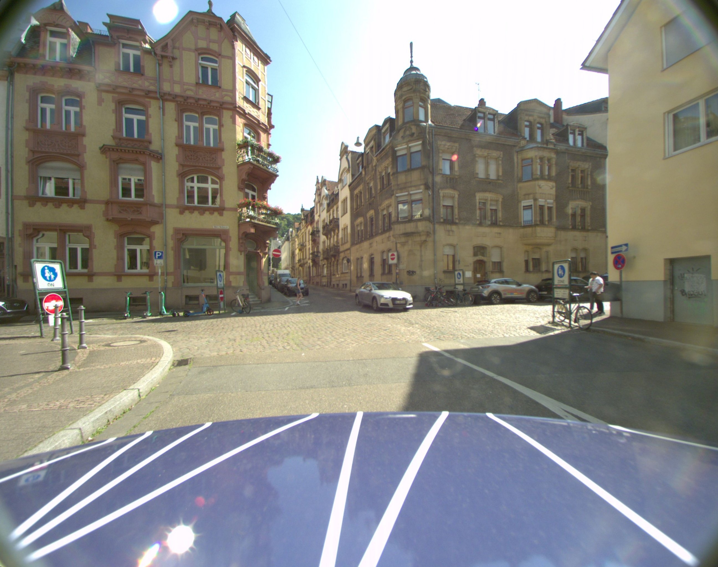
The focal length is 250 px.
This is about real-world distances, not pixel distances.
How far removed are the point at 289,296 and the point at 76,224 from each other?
12958 millimetres

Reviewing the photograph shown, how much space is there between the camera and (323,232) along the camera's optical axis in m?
36.1

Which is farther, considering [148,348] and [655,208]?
[655,208]

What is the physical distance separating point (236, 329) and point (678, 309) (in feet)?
46.7

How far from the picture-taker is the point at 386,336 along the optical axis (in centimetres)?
740

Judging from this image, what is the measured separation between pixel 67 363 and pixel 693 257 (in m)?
15.6

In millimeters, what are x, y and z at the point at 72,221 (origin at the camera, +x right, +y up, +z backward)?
(-14490, 3270, -12694)

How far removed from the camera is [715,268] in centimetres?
689

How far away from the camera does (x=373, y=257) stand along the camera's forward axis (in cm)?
2296

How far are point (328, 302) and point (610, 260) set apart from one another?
47.5 ft

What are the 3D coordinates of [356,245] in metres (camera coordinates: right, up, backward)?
(-0.46, 4.24, -26.34)

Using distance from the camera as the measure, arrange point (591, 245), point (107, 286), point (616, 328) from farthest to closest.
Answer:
1. point (591, 245)
2. point (107, 286)
3. point (616, 328)

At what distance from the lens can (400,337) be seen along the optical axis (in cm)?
724

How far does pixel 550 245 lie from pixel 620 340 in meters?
15.5

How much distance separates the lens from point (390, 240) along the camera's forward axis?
19.6 meters

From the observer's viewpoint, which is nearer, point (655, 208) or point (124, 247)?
point (655, 208)

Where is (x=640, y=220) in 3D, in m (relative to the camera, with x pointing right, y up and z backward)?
(9.37, 2.21, -8.44)

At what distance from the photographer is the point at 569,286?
25.9 ft

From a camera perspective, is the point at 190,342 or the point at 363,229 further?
the point at 363,229

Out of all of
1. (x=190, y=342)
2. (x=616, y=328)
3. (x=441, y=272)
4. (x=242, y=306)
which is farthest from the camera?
(x=441, y=272)

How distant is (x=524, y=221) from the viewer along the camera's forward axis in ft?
74.3

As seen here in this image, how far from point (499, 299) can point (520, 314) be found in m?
3.30

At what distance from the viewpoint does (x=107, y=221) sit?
12.8 m
